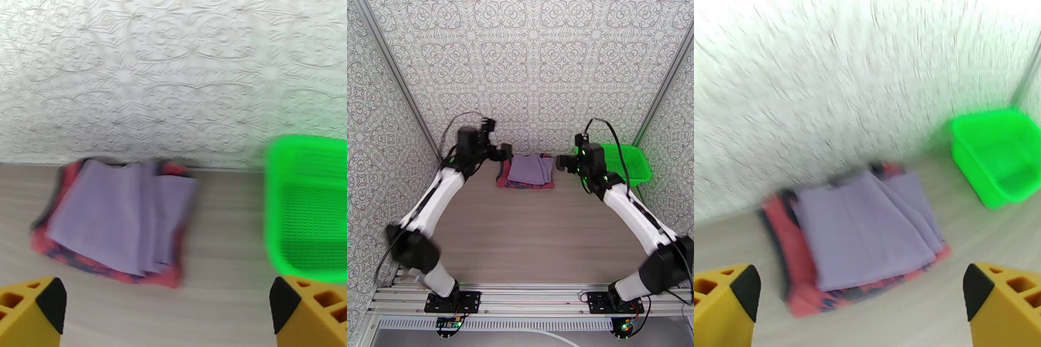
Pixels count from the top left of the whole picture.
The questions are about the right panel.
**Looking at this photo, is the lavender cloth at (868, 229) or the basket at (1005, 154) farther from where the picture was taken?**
the basket

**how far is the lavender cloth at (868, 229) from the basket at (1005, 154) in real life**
around 55.4 cm

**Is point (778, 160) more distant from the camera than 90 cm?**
no

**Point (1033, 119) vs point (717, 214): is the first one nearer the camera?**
no

